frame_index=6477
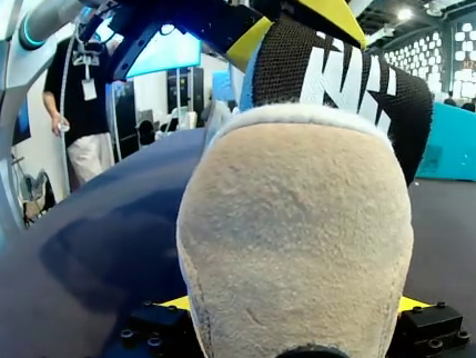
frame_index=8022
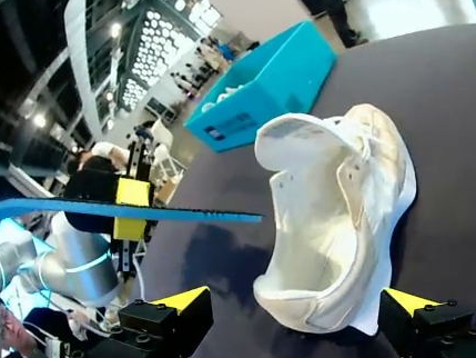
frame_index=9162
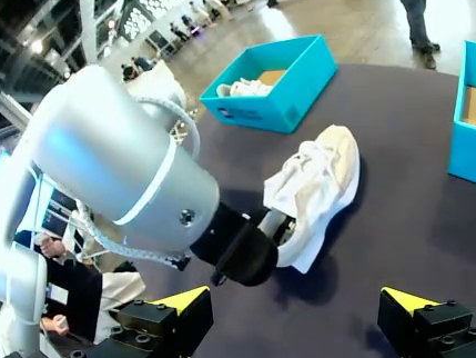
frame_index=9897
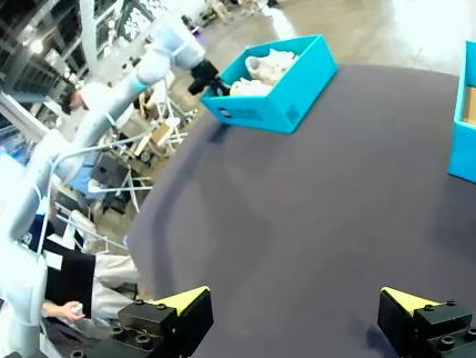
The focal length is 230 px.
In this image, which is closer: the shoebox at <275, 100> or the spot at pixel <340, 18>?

the shoebox at <275, 100>

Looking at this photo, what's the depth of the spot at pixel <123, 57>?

242.7 inches

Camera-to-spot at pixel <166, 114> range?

98.5 inches

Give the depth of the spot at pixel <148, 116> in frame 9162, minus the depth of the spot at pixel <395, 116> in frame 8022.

-3.7 inches

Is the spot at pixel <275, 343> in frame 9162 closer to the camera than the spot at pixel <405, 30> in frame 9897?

yes

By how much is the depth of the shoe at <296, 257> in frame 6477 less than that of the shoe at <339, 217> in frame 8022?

6.6 inches

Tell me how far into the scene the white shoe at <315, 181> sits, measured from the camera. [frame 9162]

14.7 inches

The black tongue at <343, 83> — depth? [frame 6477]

2.2 inches

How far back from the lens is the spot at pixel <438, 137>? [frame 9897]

13.7 inches

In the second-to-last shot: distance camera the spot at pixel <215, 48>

191.2 inches

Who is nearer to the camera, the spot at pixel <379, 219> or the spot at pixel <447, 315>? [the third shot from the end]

the spot at pixel <447, 315>

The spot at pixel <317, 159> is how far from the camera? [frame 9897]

20.4 inches

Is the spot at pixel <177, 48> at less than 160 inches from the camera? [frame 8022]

no

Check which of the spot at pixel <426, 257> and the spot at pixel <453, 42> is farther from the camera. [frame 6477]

the spot at pixel <453, 42>

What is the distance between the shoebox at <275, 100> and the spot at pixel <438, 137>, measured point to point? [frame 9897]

15.2 inches

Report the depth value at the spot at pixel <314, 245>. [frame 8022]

8.4 inches

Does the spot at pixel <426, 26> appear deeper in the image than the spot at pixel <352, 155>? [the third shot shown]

yes

